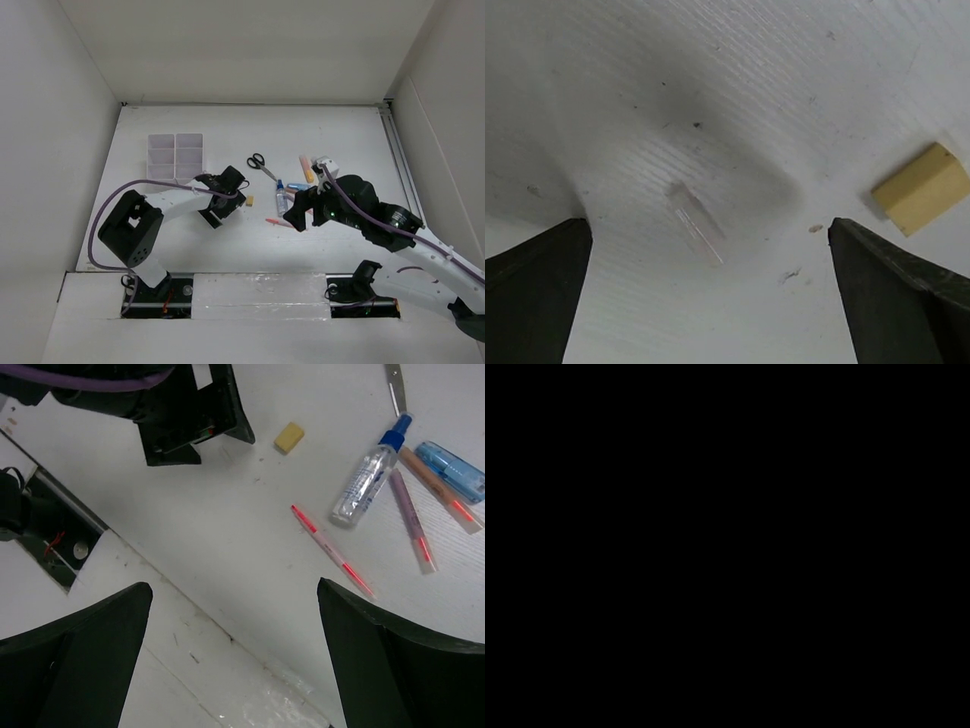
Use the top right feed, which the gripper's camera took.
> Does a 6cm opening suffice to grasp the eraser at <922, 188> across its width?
yes
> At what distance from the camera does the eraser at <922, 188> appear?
Depth: 16.0cm.
